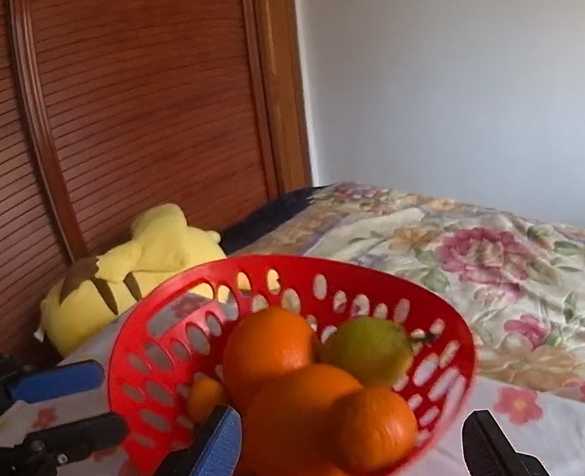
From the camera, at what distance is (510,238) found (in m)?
0.998

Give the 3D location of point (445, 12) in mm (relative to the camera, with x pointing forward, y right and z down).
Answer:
(1592, 661, -1096)

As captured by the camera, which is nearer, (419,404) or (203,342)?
(419,404)

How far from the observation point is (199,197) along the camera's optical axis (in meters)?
1.102

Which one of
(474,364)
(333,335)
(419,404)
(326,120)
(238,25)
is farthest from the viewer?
(326,120)

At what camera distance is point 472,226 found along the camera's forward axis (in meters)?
1.092

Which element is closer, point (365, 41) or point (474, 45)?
point (474, 45)

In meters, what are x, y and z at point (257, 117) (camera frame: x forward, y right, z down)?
(1.227, -0.116, -0.379)

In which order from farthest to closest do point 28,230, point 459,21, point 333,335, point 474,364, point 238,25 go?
point 459,21 → point 238,25 → point 28,230 → point 333,335 → point 474,364

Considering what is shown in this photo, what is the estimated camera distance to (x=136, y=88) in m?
0.878

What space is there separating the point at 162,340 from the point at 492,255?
0.897 m

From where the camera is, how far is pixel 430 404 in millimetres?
223

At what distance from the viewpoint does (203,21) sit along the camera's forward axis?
0.980 m

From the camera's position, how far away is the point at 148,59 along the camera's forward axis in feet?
2.908

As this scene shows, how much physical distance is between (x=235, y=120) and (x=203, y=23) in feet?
1.026

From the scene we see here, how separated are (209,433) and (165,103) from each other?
998 millimetres

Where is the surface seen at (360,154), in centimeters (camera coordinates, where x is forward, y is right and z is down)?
(224.5, 37.2, -47.9)

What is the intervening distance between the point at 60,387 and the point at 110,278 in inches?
19.90

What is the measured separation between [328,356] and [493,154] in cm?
183.1

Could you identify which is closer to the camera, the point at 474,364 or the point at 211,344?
the point at 474,364

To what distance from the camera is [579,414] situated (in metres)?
0.241

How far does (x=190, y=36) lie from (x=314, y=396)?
102.9cm

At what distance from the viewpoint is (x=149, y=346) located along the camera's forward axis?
0.945 feet
